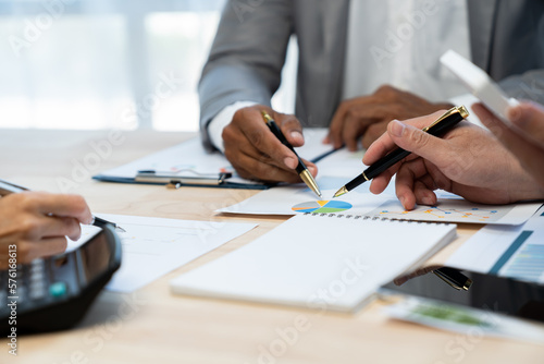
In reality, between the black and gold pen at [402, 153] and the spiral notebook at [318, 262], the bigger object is the spiral notebook.
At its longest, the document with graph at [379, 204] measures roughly 285 millimetres.
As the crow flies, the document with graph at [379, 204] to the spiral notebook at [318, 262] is 187 millimetres.
